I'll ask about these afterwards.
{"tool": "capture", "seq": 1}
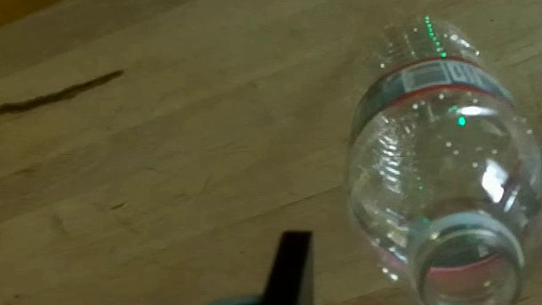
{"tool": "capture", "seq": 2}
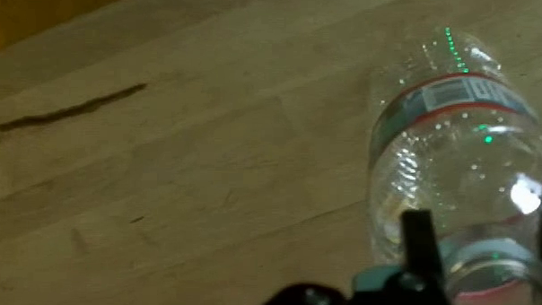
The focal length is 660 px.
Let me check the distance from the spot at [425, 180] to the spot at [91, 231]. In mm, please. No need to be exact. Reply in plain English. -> Best guess: 241 mm.
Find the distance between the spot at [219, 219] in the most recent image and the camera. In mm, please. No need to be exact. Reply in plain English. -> Close to 360 mm.
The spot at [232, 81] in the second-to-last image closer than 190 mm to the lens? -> nope
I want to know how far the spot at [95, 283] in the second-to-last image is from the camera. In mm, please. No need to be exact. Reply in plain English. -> About 390 mm from the camera.
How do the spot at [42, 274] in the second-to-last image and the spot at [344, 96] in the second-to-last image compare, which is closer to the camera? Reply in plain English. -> the spot at [344, 96] in the second-to-last image
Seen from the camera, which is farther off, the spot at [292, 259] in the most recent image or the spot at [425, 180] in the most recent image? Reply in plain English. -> I'd go with the spot at [292, 259] in the most recent image.
